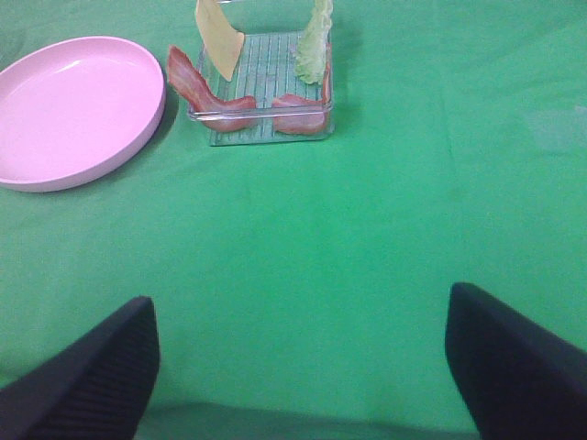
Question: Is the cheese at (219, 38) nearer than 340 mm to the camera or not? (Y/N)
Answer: N

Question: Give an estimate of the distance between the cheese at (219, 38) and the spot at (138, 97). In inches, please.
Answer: 4.2 in

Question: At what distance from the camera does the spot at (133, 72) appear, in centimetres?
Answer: 50.7 cm

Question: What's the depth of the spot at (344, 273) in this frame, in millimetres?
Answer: 355 mm

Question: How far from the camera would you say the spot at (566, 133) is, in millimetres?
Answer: 408 mm

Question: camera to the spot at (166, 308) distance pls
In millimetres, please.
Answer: 356 mm

